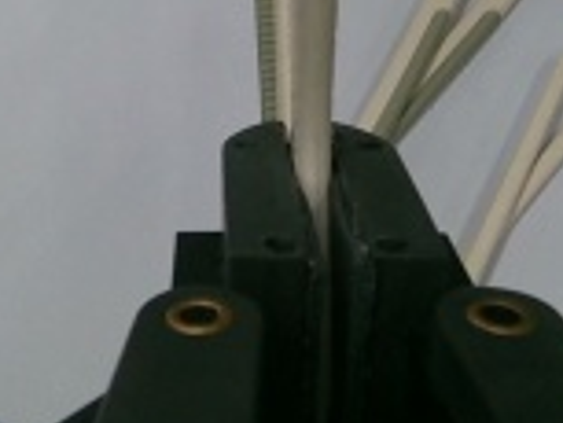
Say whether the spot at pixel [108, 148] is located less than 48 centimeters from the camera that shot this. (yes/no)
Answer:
Yes
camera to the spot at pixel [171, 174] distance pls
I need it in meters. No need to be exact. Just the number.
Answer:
0.30
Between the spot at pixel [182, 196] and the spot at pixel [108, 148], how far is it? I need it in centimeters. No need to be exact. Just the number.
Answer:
4
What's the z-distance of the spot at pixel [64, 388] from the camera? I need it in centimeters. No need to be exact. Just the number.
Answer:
27
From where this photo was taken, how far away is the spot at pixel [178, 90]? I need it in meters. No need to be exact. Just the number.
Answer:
0.33
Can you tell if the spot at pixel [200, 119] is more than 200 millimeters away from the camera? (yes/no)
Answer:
Yes
